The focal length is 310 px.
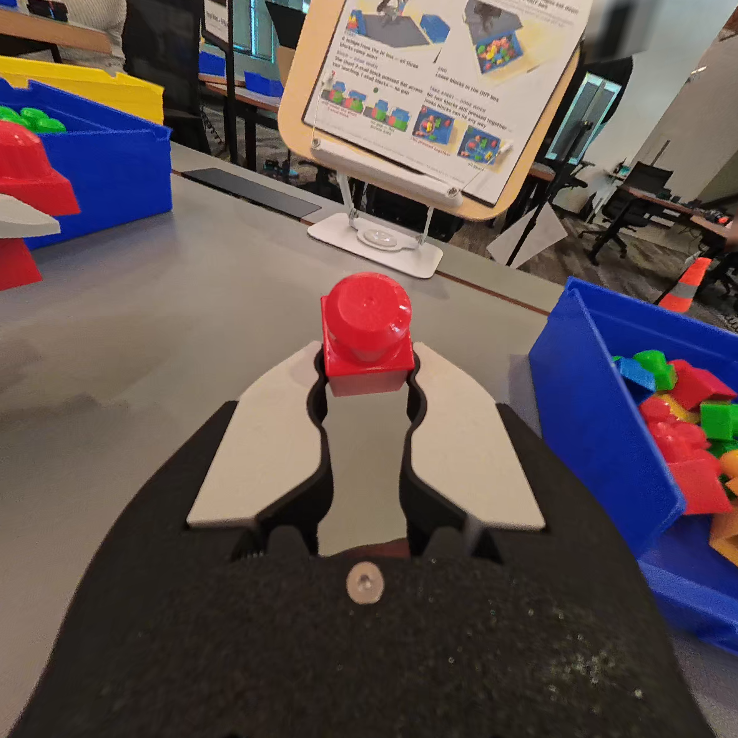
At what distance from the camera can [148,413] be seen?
221 millimetres

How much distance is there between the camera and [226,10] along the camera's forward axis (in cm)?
86.9

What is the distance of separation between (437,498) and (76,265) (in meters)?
0.428

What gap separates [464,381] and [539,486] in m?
0.040

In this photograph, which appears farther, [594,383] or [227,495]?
[594,383]

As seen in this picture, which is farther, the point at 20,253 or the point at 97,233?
the point at 97,233

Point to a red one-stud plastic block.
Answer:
[367,339]

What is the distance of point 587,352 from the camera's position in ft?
0.838

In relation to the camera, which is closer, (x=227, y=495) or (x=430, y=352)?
(x=227, y=495)

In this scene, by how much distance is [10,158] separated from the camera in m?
0.159

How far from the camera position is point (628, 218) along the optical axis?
3.692 m

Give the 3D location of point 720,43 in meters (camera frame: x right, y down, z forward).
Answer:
(4.932, -4.566, 4.339)

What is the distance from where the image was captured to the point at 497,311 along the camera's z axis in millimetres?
475

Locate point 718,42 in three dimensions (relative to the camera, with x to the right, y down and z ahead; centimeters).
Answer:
(492.6, -459.5, 436.3)

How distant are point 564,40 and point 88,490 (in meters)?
0.626

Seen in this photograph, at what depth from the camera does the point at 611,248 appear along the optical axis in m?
4.434

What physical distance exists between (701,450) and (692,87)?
296.95 inches

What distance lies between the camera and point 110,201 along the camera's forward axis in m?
0.370
